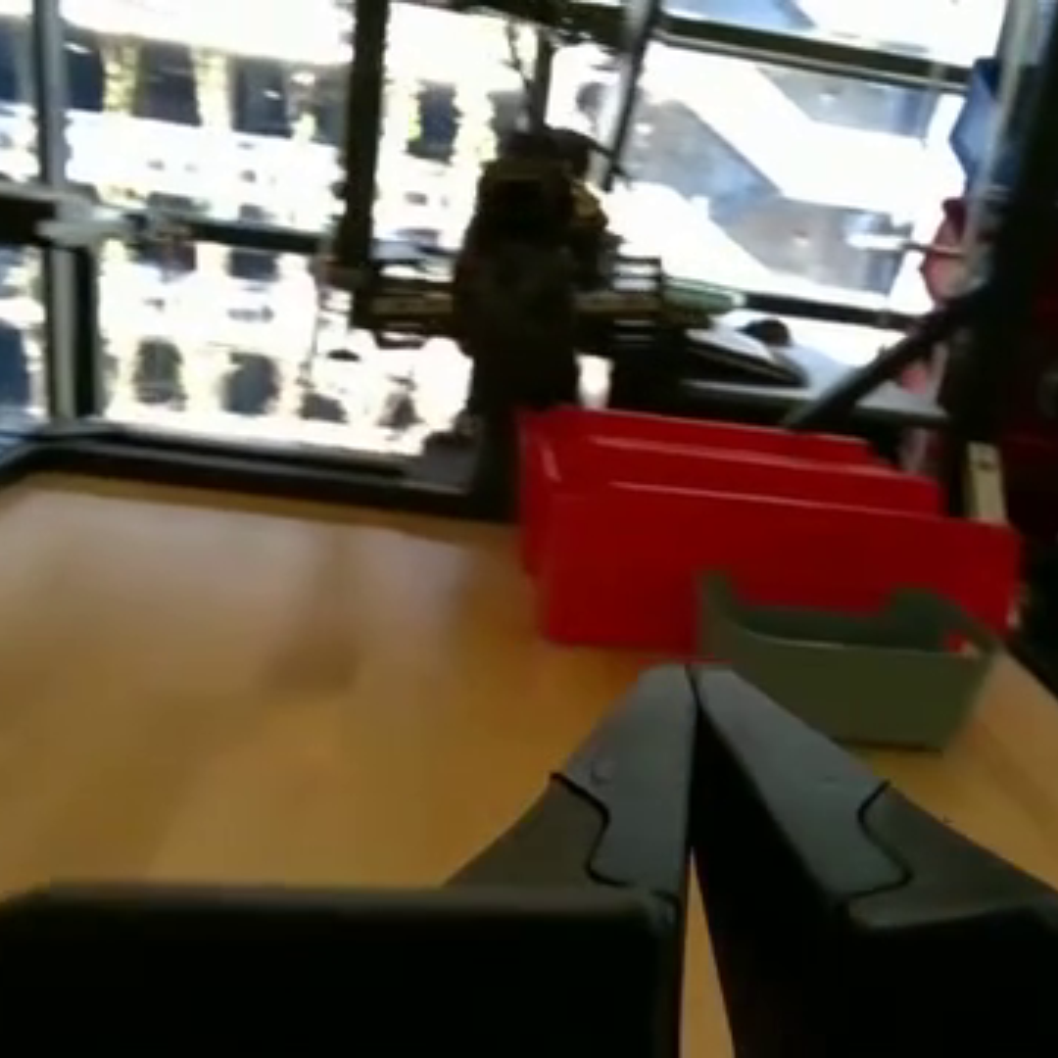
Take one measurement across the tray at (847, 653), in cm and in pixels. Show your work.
Real size ≈ 14.2 cm
Opposite edges: (702, 656), (987, 673)
Size in the image = √((987 − 702)² + (673 − 656)²) = 286 px
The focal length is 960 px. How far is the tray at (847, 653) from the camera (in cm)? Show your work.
Distance from the camera = focal length × real size / size in the image = 960 × 14.2 / 286 = 47.7 cm
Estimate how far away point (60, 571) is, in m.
0.559
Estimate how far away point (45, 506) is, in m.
0.650
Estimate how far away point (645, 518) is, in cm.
52.9
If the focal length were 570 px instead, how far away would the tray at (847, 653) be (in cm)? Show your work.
Distance from the camera = focal length × real size / size in the image = 570 × 14.2 / 286 = 28.3 cm
